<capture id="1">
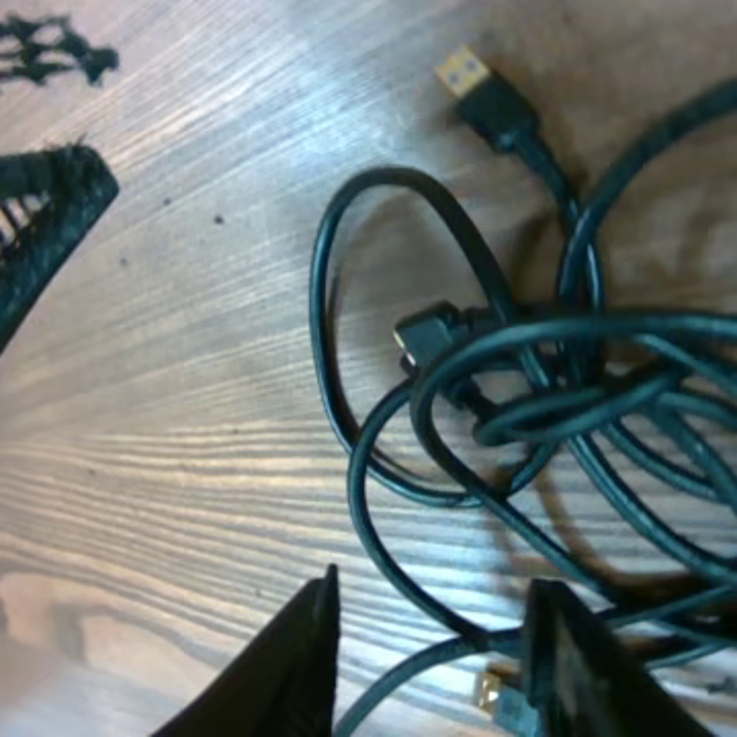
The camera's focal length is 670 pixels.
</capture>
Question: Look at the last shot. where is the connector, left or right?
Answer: Right.

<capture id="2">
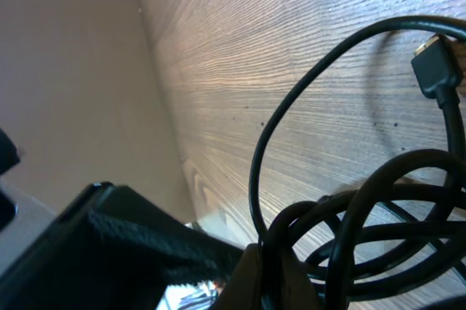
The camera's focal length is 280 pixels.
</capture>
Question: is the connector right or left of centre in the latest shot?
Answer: Right.

